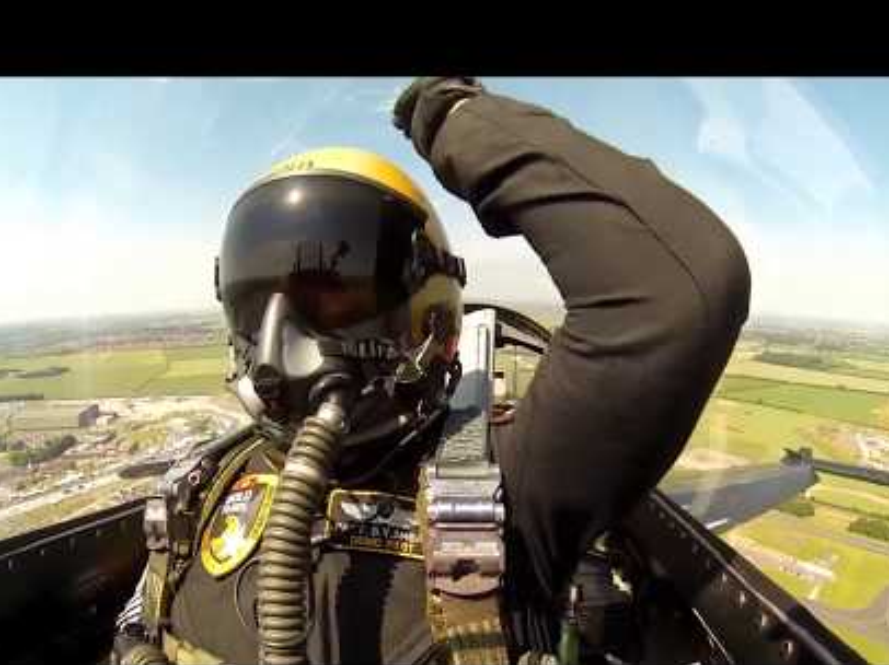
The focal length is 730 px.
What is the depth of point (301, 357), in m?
0.733
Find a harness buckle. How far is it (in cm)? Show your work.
Pixel: (465, 534)
Endpoints: (463, 477), (465, 596)
Span in the image = √((465 − 463)² + (596 − 477)²) = 119 px
Physical span ≈ 10.7 cm
Depth = focal length × physical span / span in the image = 730 × 10.7 / 119 = 65.6 cm
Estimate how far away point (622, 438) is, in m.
0.616
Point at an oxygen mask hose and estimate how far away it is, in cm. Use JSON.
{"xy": [298, 528], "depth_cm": 63.5}
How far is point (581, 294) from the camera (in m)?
0.618
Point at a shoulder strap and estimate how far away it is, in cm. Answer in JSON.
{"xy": [465, 517], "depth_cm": 66.1}
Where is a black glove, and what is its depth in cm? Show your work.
Pixel: (430, 108)
Endpoints: (401, 132), (471, 77)
Span in the image = √((471 − 401)² + (132 − 77)²) = 89 px
Physical span ≈ 8.8 cm
Depth = focal length × physical span / span in the image = 730 × 8.8 / 89 = 72.2 cm
